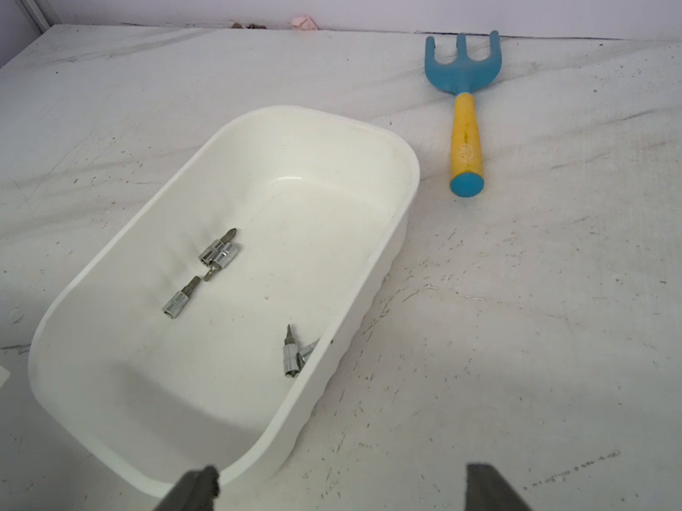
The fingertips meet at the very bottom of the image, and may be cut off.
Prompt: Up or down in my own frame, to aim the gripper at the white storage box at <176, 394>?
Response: Down

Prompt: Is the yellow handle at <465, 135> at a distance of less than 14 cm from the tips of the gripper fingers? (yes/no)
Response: No

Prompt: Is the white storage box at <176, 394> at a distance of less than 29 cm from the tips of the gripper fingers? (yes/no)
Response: Yes

